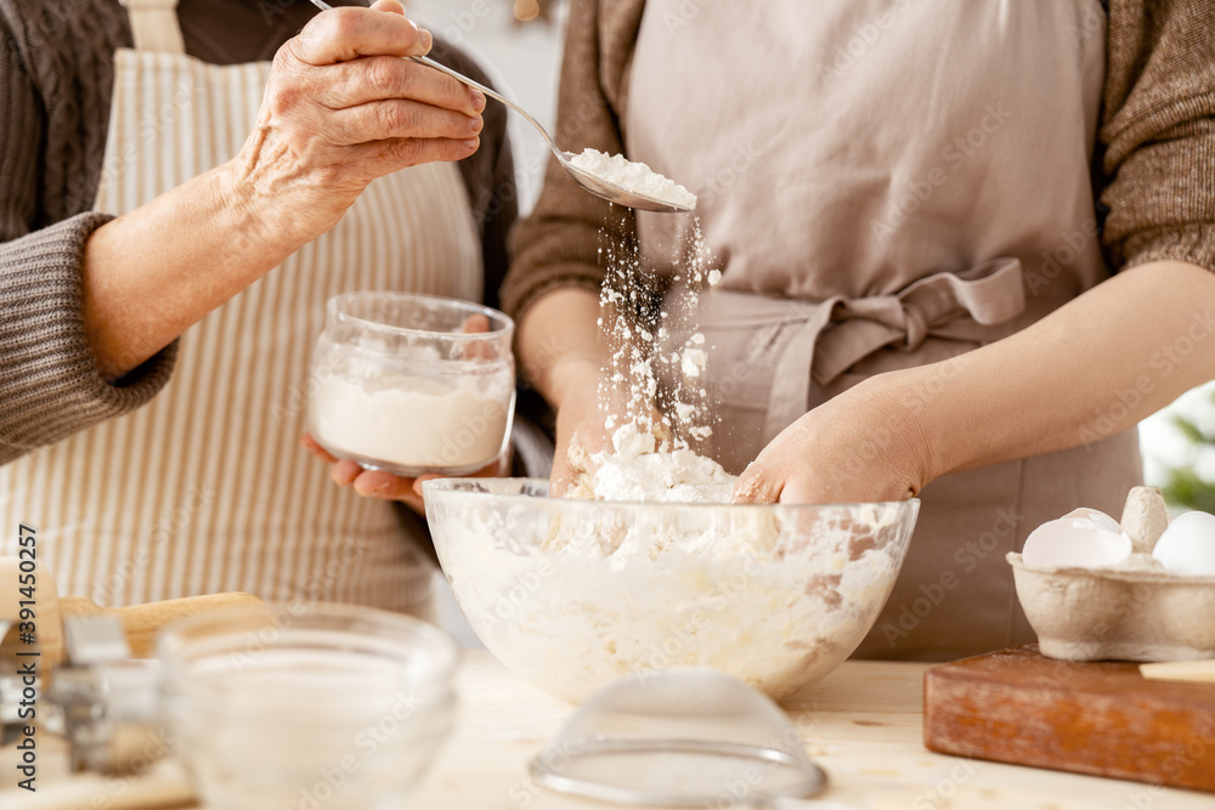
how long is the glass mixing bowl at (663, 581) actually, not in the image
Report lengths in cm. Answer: 21.1 centimetres
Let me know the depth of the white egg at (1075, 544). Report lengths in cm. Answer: 62.3 centimetres
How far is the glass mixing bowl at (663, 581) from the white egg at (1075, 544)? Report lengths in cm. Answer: 19.5 centimetres
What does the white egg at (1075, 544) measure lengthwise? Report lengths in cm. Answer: 5.1 centimetres
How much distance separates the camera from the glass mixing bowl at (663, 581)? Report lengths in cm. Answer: 61.7 centimetres
